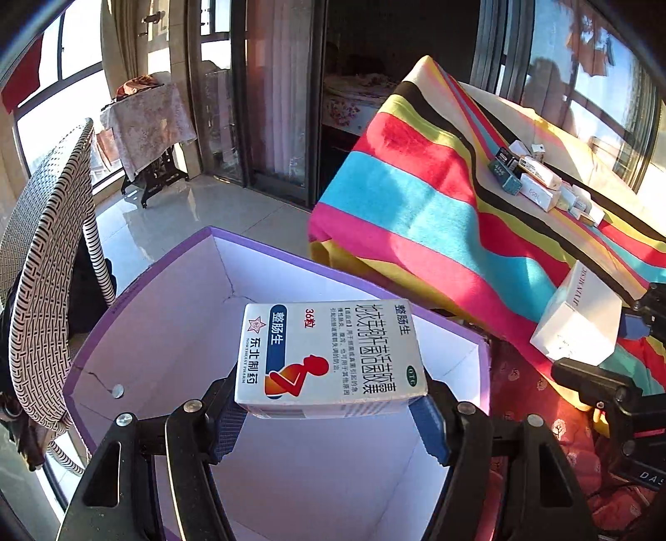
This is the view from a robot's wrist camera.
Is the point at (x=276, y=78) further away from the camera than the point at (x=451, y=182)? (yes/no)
yes
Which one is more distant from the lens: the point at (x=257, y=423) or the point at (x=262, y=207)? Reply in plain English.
That's the point at (x=262, y=207).
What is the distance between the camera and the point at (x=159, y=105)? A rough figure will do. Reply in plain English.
914 mm.
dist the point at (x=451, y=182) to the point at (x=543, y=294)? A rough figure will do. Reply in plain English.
My estimate is 124 mm.
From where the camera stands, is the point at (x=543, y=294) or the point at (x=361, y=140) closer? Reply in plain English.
The point at (x=543, y=294) sits closer.
